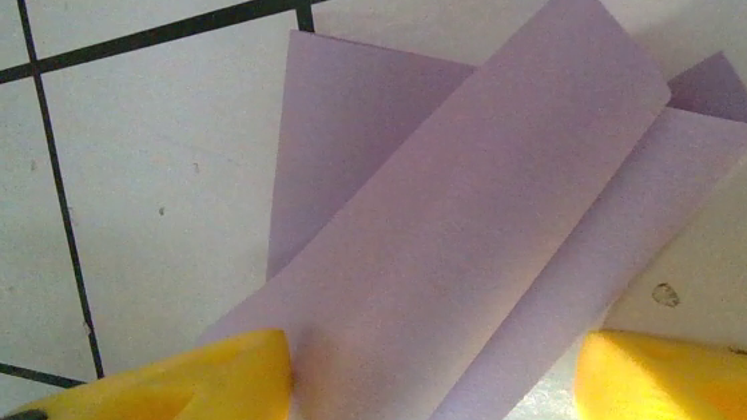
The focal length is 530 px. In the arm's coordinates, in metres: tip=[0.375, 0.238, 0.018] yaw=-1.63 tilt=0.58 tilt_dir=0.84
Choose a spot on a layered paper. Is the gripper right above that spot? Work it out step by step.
Layered paper: at (468, 234)
Where the gripper would land: (438, 354)
Error right in the picture ≈ 0.011 m
Error up in the picture ≈ 0.025 m
Picture right, in the arm's axes = (cos(yaw), sin(yaw)) = (cos(-1.63), sin(-1.63)) = (-0.059, -0.998)
Picture up, in the arm's axes = (-sin(yaw), cos(yaw)) = (0.998, -0.059)
Move = error right × picture right + error up × picture up = 0.011 × (-0.059, -0.998) + 0.025 × (0.998, -0.059) = (0.024, -0.012) m
Goal = tip + move = (0.375, 0.238) + (0.024, -0.012) = (0.399, 0.226) m
Distance to move = √(0.024² + (-0.012)²) = 0.027 m
Lined up (within 0.02 m)? 0.027 ≥ 0.02, so no
